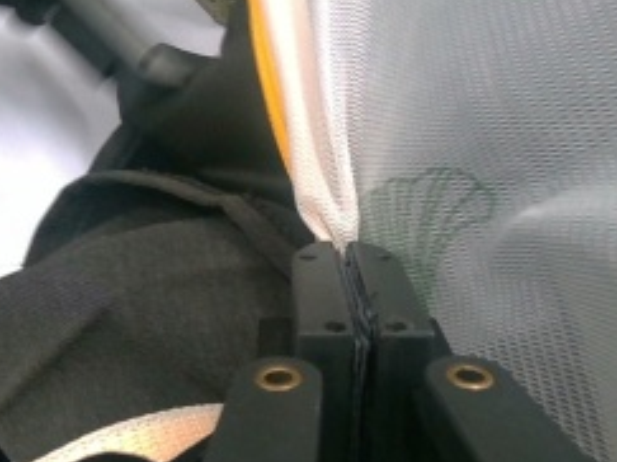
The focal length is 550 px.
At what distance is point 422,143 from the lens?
0.474 ft

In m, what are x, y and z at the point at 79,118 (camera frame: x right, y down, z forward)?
(-0.112, -0.055, 0.269)

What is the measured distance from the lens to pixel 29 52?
0.30 meters

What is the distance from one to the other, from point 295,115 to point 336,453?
83 millimetres

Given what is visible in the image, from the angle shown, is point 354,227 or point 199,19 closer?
point 354,227

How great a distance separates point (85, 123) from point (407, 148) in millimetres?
184

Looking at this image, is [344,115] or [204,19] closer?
[344,115]

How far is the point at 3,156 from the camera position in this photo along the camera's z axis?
9.95 inches

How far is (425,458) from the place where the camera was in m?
0.07

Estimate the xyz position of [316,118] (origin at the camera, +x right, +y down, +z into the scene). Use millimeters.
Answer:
(2, -28, 139)

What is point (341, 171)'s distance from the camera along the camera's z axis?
5.55 inches

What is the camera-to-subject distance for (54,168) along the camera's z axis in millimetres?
248

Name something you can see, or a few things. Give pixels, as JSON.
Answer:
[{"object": "black garment", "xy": [123, 293]}]

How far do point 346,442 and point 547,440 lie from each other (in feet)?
0.10

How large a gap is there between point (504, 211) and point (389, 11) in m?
0.06

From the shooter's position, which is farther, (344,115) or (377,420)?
(344,115)

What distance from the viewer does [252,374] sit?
7.2cm

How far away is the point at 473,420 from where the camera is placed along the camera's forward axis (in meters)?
0.06
